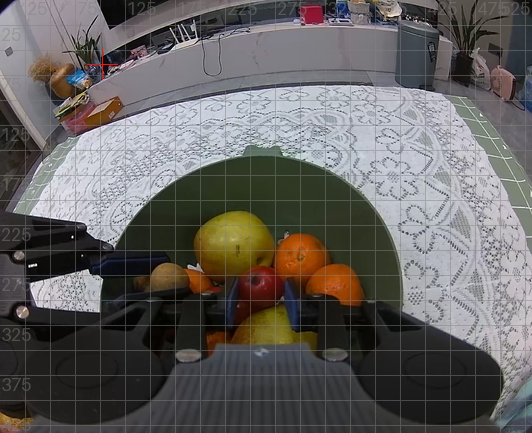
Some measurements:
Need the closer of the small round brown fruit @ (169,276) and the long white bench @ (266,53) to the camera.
small round brown fruit
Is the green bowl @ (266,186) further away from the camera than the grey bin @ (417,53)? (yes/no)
No.
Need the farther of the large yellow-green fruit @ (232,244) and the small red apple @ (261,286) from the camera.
large yellow-green fruit
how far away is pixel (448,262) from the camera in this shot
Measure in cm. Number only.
18.8
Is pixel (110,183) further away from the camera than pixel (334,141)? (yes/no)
Yes.
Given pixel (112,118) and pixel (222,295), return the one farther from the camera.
pixel (112,118)
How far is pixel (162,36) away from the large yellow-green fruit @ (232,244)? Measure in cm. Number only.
204.6
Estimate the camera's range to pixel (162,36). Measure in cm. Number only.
140.7
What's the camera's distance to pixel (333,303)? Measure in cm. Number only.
9.2
